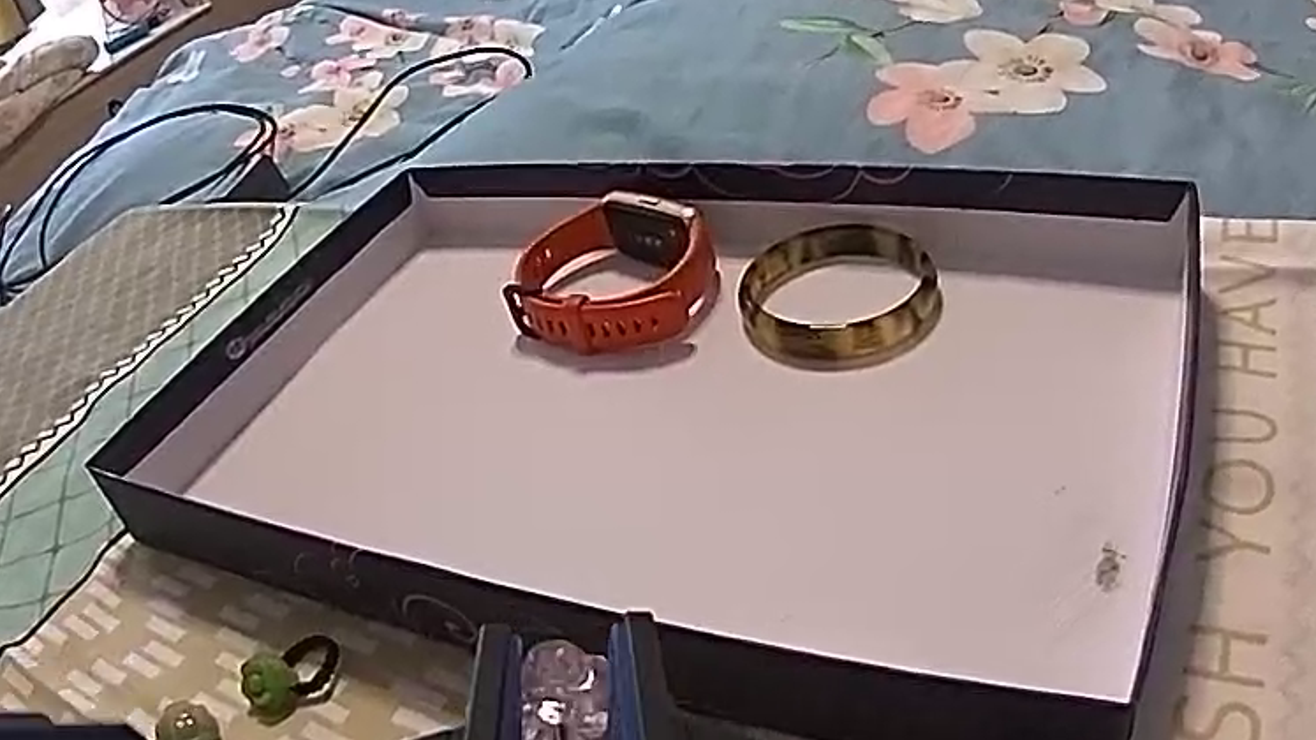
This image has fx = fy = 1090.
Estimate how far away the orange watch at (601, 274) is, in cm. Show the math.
Real size ≈ 6.9 cm
Edge pixels: (505, 289), (714, 257)
Size in the image = √((714 - 505)² + (289 - 257)²) = 211 px
Depth = focal length · real size / size in the image = 1090 · 6.9 / 211 = 35.6 cm
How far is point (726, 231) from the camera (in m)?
0.369
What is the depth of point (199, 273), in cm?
49.3
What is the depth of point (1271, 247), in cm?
27.7
